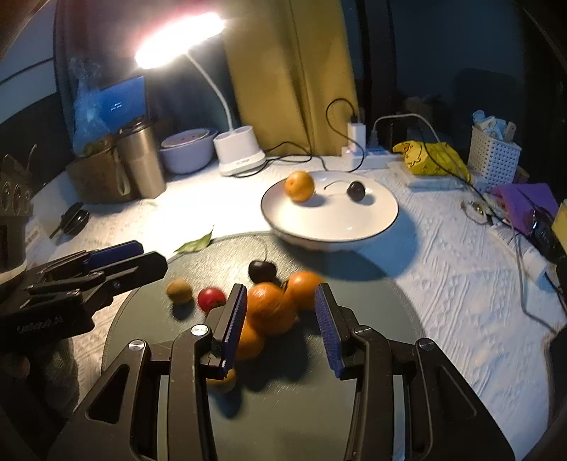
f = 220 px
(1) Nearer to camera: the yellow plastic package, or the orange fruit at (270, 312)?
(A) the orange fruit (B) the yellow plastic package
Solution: A
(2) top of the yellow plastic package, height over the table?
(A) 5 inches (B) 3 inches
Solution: B
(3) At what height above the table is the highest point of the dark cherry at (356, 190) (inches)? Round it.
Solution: 1 inch
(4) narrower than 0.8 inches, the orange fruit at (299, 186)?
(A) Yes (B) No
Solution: B
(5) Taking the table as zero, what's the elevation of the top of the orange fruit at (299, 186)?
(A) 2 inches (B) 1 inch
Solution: A
